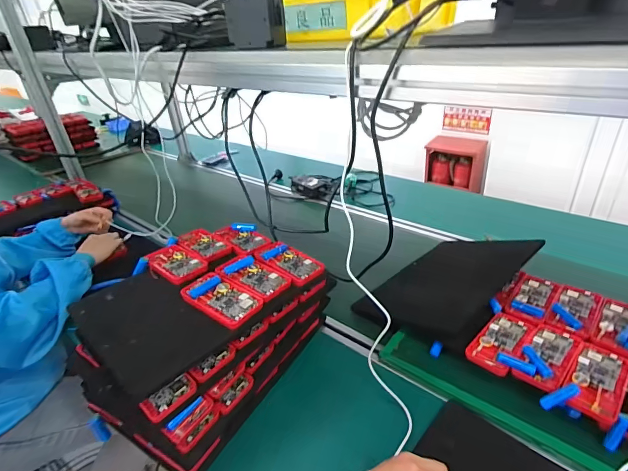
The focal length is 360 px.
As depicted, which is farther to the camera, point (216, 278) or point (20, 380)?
point (20, 380)

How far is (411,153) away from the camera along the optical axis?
7.617 ft

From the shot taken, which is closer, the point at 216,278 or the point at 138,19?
the point at 216,278

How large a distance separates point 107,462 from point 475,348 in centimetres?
95.6

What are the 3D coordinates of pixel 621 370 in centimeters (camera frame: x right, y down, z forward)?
(43.1, 19.0, 48.5)

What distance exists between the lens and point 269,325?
565 millimetres

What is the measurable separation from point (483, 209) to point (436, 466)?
681 millimetres

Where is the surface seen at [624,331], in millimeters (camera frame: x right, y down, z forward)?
(478, 148, 534)

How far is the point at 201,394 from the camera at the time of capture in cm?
49.4

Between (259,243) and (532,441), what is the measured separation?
53.1 centimetres

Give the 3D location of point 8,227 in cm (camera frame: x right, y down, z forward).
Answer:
(-91.1, -2.3, 113.9)

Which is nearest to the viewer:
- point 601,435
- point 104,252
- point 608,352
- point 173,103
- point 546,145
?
point 601,435

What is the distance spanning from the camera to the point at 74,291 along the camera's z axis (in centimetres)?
79.6

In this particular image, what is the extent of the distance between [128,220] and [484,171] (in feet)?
6.34

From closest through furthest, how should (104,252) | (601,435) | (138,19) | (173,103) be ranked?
1. (601,435)
2. (138,19)
3. (104,252)
4. (173,103)

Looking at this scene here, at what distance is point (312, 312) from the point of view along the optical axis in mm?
673

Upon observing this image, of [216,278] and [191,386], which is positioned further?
[216,278]

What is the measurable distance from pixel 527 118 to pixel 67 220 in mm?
1978

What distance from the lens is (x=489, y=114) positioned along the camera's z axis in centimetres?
215.3

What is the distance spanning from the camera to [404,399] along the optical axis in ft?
1.83

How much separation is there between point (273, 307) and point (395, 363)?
231mm

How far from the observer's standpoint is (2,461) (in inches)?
29.95

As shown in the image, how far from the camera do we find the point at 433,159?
2382mm
